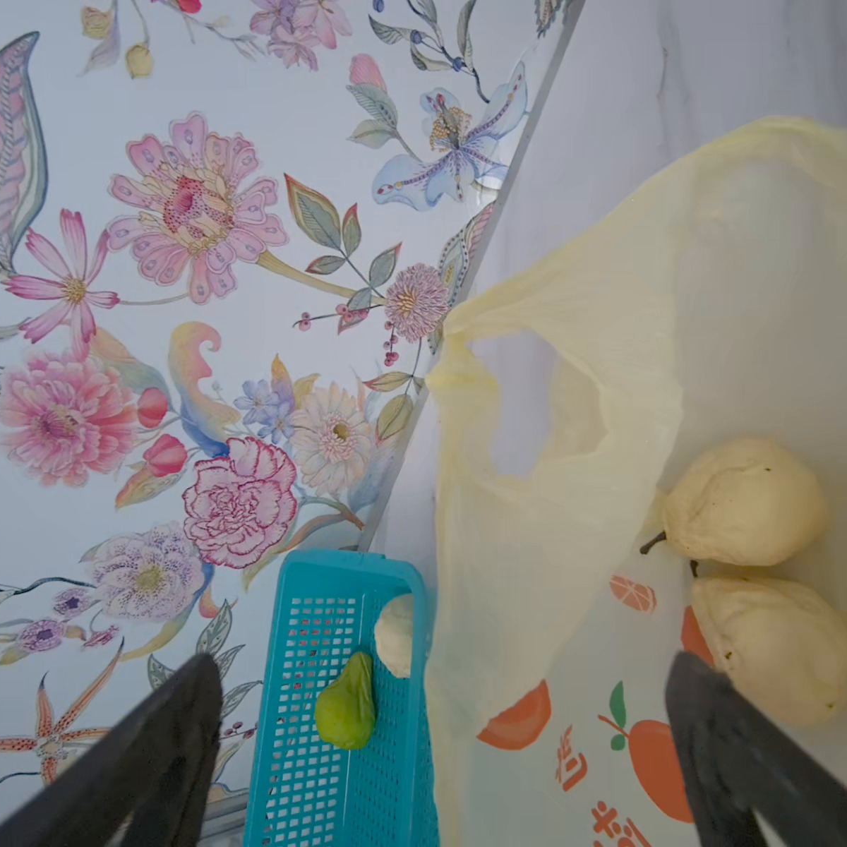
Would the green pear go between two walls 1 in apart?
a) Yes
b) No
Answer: b) No
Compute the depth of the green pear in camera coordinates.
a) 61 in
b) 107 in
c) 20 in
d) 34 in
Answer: c) 20 in
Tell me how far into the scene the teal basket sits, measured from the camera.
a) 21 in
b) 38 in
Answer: a) 21 in
